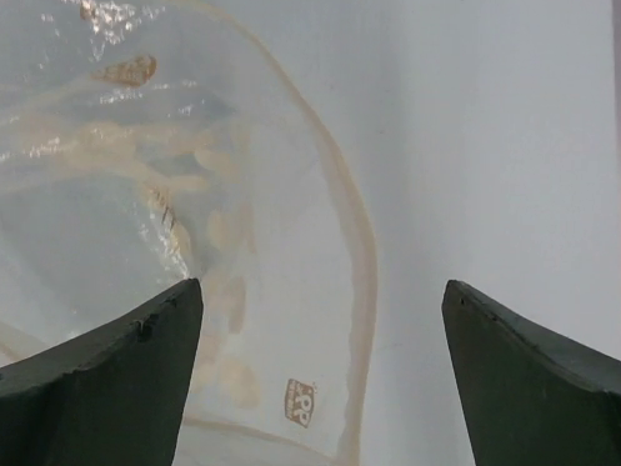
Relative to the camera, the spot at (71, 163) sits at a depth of 33.8 cm.
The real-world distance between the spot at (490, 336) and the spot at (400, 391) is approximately 31.7 cm.
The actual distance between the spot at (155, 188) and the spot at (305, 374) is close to 18.3 cm.
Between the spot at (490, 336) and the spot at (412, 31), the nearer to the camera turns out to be the spot at (490, 336).
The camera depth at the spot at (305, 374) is 38.7 cm.
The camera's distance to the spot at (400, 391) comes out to 40.6 cm.
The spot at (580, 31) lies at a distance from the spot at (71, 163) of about 41.0 cm.
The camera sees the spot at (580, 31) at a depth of 39.4 cm.
